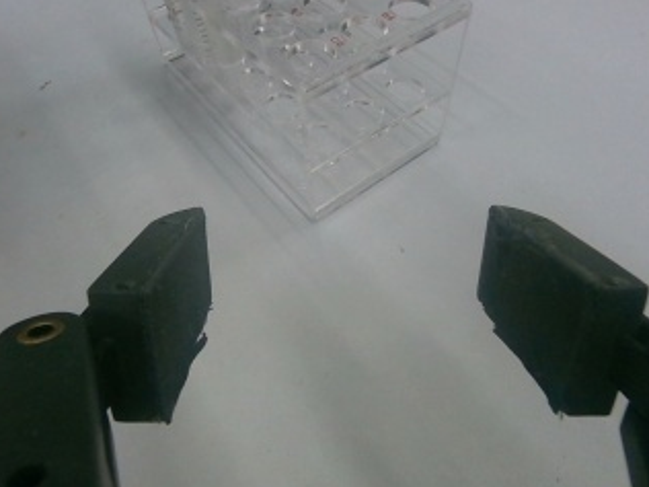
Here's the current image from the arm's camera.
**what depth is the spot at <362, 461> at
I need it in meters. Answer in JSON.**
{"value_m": 0.151}

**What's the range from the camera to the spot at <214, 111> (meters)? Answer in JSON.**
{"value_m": 0.245}

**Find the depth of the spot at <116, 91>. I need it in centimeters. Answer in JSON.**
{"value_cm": 25.8}

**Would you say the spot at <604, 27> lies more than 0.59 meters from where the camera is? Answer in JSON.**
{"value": false}

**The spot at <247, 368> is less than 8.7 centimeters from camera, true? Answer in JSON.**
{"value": false}

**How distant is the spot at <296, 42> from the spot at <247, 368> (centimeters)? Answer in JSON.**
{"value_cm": 12.3}

